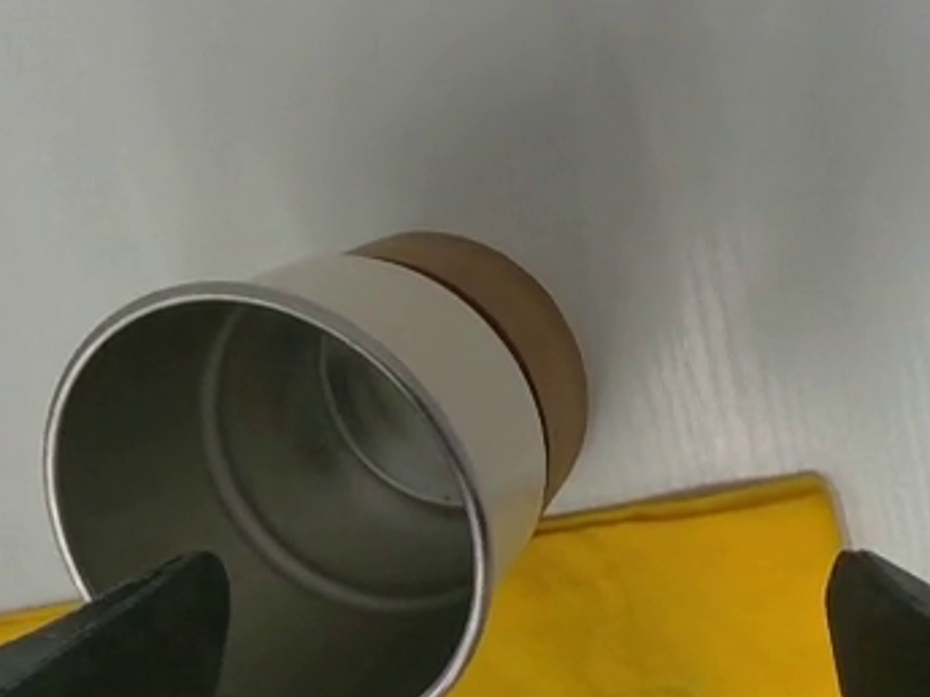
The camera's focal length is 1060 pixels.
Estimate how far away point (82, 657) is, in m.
0.101
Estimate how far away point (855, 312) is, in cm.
20.4
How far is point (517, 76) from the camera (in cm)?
20.7
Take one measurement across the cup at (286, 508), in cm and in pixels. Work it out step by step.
True span: about 9.7 cm
Endpoints: (66, 559), (579, 442)
Span in the image = sqrt((579 - 66)^2 + (559 - 442)^2) = 526 px
